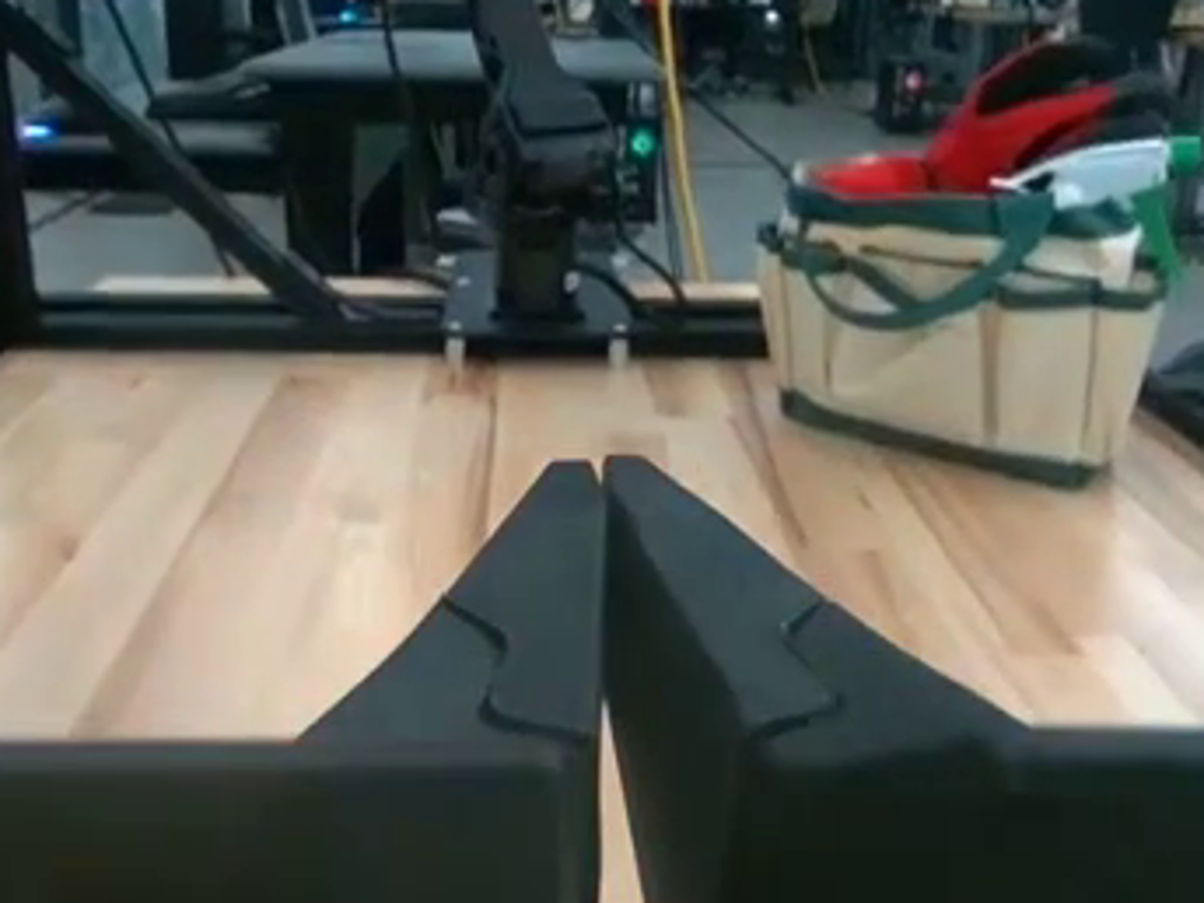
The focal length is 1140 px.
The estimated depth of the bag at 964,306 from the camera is 55 cm.
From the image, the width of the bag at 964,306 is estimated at 19 cm.
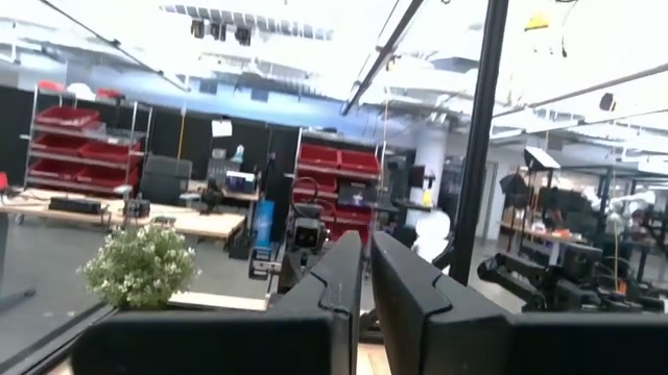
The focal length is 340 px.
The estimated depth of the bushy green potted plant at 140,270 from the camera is 60 cm.
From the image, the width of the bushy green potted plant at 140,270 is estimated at 16 cm.
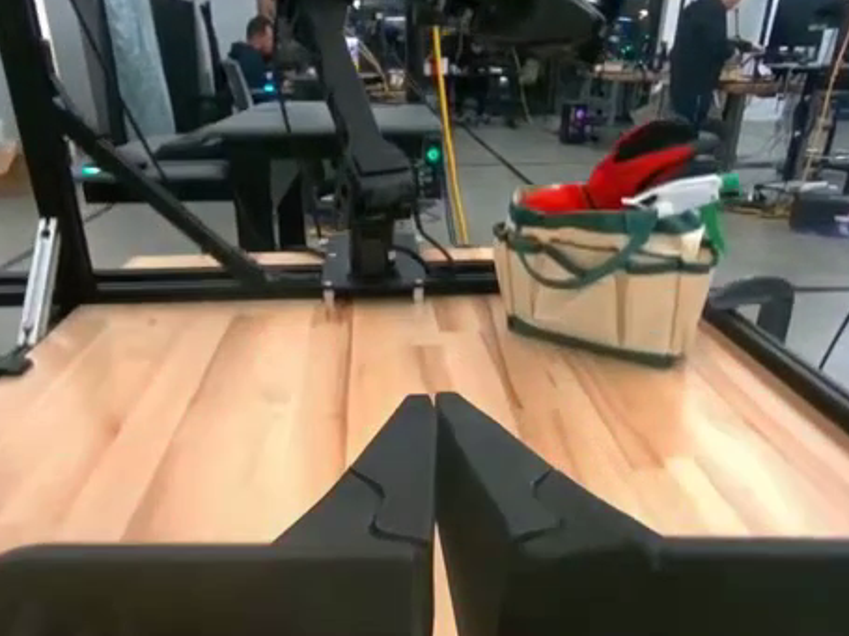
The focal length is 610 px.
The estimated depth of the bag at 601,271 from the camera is 54 cm.
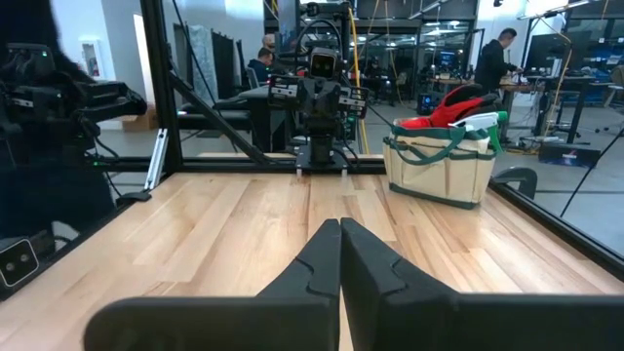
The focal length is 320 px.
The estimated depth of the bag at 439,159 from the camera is 56 cm.
